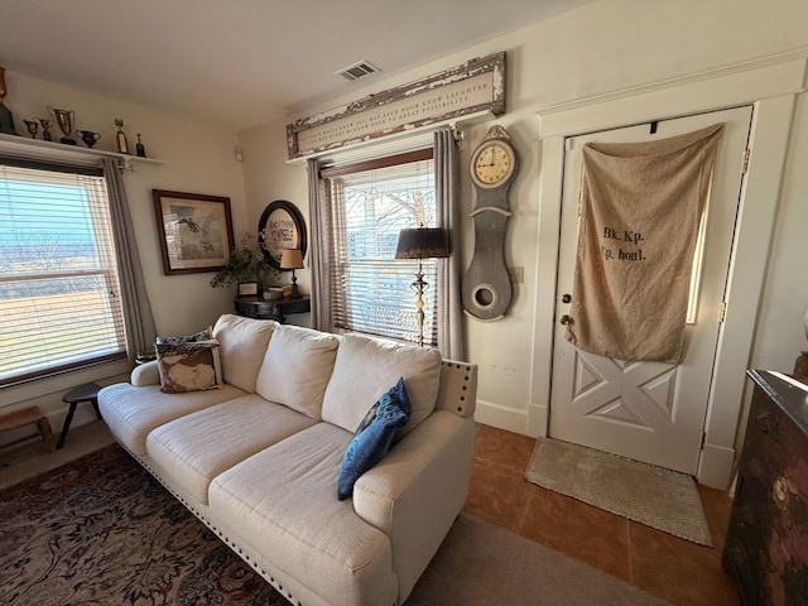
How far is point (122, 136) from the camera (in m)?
2.85
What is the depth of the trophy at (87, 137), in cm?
265.0
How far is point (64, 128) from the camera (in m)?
2.56
